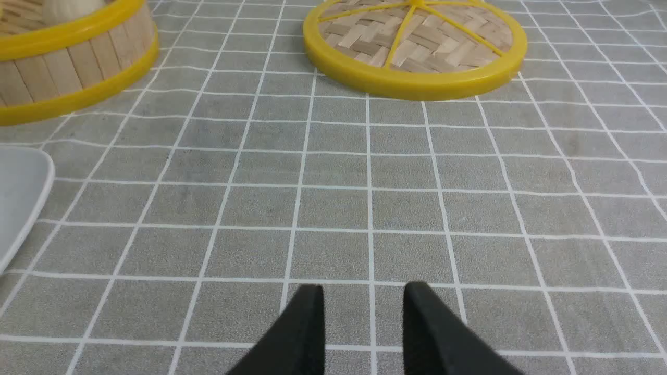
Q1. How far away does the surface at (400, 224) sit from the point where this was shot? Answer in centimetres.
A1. 30.3

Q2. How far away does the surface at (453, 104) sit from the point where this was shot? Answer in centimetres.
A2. 41.1

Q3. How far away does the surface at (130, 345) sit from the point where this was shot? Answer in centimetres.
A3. 23.8

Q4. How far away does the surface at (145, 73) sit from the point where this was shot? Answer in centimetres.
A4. 43.5

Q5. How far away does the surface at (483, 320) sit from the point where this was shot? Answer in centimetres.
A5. 25.2

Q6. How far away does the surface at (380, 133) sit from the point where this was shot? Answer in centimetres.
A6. 37.6

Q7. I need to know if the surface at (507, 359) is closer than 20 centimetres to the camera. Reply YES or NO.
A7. NO

